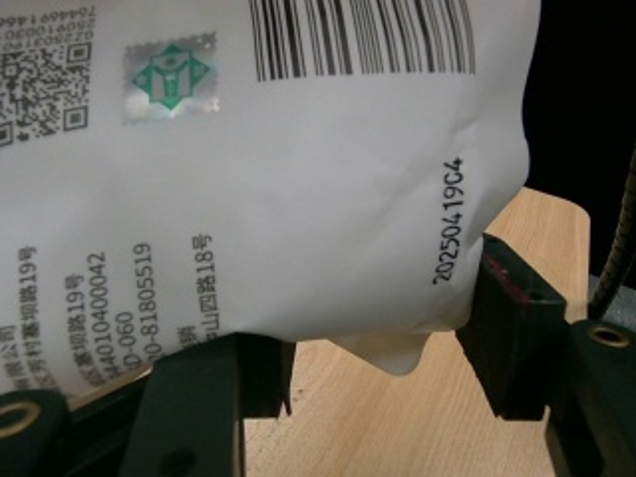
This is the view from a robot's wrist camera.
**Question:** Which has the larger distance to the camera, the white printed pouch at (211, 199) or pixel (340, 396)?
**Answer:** pixel (340, 396)

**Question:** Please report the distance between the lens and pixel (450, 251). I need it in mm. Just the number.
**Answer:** 66

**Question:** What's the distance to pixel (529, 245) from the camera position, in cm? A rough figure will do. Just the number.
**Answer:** 33

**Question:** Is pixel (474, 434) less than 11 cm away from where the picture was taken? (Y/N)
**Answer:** N

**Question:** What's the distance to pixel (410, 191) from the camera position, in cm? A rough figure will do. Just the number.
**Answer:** 6

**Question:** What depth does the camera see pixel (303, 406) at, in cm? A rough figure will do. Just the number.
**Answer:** 20

